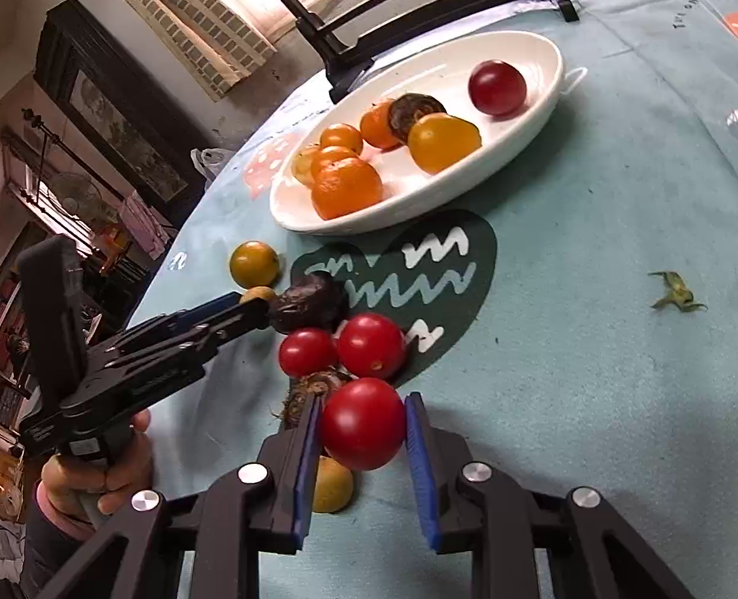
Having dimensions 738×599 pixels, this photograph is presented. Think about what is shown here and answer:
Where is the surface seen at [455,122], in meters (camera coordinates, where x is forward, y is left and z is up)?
(0.182, -0.048, 0.098)

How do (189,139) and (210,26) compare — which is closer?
(210,26)

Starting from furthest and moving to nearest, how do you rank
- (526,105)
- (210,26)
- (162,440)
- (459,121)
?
(210,26) → (162,440) → (526,105) → (459,121)

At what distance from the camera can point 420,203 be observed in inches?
7.07

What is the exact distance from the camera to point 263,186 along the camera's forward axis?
1.353 ft

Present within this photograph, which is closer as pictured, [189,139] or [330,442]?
[330,442]

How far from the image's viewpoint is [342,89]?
475 mm

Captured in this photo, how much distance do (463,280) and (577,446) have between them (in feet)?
0.309

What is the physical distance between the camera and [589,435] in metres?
0.098

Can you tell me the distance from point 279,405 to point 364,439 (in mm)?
105

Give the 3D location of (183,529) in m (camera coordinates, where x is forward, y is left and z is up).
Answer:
(0.060, 0.040, -0.050)

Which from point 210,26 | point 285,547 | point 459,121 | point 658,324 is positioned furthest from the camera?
point 210,26

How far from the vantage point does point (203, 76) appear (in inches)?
40.99

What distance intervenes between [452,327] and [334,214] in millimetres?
105

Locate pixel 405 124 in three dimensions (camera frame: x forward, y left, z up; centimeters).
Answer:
(23.1, -2.5, 12.1)

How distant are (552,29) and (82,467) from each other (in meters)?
0.557

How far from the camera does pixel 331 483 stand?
0.128 m

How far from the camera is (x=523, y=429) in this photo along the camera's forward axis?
11.5cm

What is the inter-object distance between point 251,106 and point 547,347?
5.147ft

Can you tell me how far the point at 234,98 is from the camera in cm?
131.5

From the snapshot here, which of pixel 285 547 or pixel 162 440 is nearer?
pixel 285 547

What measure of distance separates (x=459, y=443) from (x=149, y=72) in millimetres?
1889

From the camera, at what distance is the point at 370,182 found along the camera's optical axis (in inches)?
8.37
